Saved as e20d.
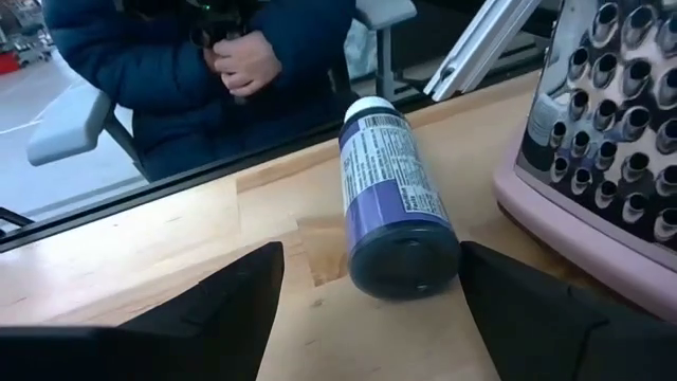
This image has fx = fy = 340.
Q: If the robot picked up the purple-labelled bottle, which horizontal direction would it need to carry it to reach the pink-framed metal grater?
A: right
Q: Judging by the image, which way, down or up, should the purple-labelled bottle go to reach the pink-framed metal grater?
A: up
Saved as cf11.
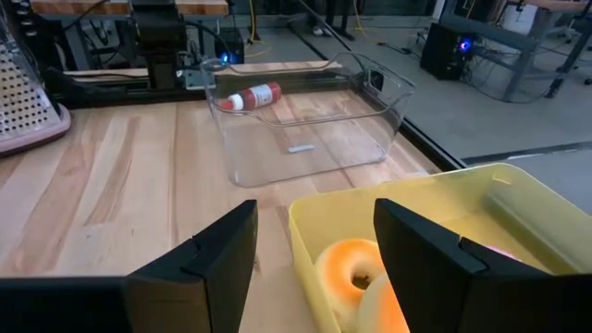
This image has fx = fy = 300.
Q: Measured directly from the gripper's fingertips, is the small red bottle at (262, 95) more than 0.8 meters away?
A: no
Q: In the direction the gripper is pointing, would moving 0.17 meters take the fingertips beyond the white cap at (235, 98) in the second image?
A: no
